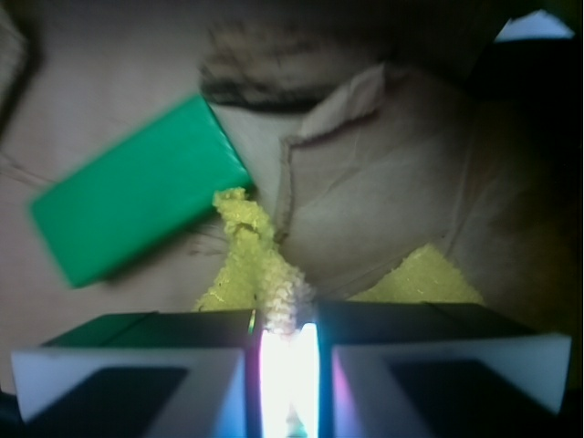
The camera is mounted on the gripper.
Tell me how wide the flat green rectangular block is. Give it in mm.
29

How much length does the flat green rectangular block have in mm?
59

